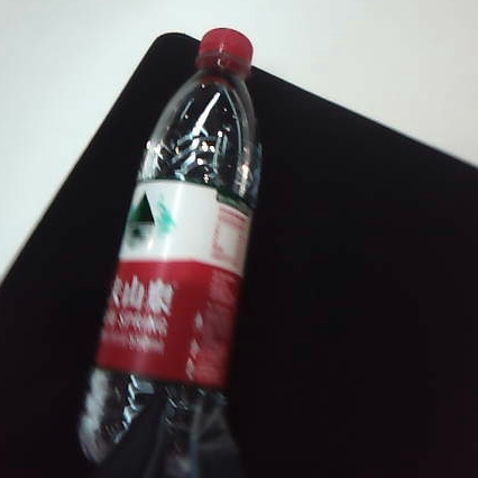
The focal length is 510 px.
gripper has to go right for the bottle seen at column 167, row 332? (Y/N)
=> N
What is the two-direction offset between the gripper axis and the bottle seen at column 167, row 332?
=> 0.019 m left / 0.073 m down
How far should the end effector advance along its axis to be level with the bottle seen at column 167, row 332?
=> 0.101 m
